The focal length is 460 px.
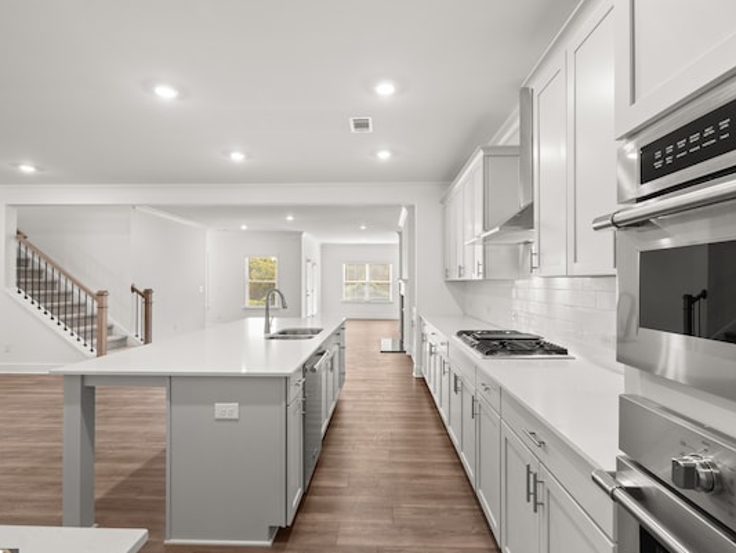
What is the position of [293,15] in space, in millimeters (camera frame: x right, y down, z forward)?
(-386, -1350, 2408)

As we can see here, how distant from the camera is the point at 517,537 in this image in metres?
1.83

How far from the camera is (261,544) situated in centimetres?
229

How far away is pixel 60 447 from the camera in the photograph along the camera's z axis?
12.1ft

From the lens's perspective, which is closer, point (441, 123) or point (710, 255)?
point (710, 255)

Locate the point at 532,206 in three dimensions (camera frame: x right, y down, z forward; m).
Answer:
(0.91, -0.38, 2.53)

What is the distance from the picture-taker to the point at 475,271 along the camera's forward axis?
4.05m

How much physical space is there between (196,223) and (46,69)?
7788 millimetres

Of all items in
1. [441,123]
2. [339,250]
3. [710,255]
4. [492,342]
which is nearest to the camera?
[710,255]

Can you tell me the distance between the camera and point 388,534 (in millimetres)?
2412

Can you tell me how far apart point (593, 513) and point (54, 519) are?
2.85 m

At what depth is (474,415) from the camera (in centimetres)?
264

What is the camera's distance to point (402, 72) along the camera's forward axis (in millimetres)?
3016

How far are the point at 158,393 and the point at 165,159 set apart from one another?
2.70 m

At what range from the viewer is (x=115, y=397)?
516 cm

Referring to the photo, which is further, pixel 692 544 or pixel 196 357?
pixel 196 357

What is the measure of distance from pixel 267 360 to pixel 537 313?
2.05 meters

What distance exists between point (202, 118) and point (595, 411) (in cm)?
362

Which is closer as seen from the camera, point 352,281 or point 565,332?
point 565,332

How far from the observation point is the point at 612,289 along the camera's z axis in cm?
229

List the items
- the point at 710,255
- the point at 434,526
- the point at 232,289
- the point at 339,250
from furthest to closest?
1. the point at 339,250
2. the point at 232,289
3. the point at 434,526
4. the point at 710,255

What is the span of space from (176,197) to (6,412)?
10.4 feet

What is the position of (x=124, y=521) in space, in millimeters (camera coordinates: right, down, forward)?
(-1358, 1371, 2564)
